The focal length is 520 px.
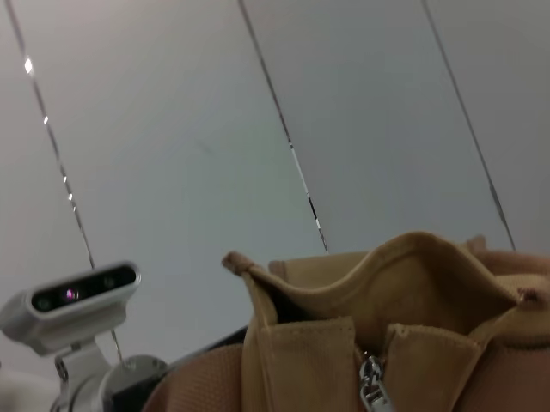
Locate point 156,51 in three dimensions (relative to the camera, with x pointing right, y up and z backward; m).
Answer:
(-0.211, 0.265, -0.891)

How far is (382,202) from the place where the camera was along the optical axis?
0.806m

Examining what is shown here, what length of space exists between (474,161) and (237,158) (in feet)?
1.396

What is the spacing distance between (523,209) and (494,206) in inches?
1.55

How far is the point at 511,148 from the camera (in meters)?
0.594

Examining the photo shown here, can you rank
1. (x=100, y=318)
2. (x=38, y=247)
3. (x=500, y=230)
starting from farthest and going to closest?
(x=38, y=247) > (x=500, y=230) > (x=100, y=318)

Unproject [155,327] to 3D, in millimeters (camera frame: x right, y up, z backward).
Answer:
(-197, -189, -819)

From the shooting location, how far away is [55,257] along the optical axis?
0.766 meters

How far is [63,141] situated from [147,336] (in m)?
0.326

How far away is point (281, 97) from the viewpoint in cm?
95.4

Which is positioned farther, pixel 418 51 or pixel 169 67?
pixel 169 67

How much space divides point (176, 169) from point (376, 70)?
36.3cm

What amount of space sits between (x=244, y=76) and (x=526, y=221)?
561 mm

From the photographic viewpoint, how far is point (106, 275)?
1.259 feet

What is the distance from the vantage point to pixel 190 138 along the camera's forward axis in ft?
2.932

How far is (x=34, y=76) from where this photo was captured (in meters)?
0.795

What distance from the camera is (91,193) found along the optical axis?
80.5 centimetres

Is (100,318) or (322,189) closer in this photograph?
(100,318)

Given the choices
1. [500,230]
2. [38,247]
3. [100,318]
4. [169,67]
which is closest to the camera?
[100,318]

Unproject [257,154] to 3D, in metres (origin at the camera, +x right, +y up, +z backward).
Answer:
(-0.042, 0.096, -0.945)

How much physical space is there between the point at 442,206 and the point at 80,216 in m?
0.529

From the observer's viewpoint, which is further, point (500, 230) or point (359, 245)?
point (359, 245)

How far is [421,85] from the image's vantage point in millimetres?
683
